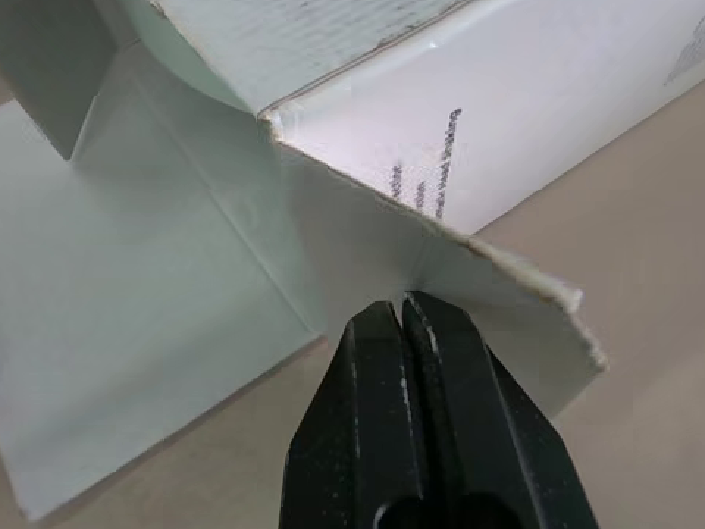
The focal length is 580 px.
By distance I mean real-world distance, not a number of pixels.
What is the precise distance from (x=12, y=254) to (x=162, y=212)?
47mm

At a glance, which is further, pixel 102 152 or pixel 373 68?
pixel 102 152

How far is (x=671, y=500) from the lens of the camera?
129 mm

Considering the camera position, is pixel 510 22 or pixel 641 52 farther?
pixel 641 52

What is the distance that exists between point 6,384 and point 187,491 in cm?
6.0

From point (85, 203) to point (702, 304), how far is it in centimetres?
18.2

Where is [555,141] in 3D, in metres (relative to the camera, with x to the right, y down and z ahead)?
(0.054, -0.033, 0.154)

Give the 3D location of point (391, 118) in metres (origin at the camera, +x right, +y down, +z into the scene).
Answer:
(0.007, -0.026, 0.104)

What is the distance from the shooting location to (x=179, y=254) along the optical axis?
0.567ft

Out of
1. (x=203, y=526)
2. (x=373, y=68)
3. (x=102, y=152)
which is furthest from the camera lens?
(x=102, y=152)

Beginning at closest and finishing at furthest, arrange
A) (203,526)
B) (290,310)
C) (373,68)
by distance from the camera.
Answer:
(373,68) → (203,526) → (290,310)

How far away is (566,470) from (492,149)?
8.9 cm

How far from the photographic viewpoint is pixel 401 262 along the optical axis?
100 mm

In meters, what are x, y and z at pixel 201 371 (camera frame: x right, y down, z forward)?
(-0.040, 0.028, 0.155)

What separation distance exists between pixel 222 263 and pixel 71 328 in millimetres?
46

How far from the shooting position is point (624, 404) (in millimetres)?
140

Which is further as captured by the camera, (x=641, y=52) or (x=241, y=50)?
(x=641, y=52)

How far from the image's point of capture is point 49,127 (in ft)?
0.596

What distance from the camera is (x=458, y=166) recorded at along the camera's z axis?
13.2cm

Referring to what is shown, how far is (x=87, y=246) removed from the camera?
0.578ft

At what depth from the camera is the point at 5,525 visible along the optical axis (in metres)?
0.140

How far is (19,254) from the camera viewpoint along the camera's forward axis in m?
0.176

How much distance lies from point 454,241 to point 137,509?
108mm
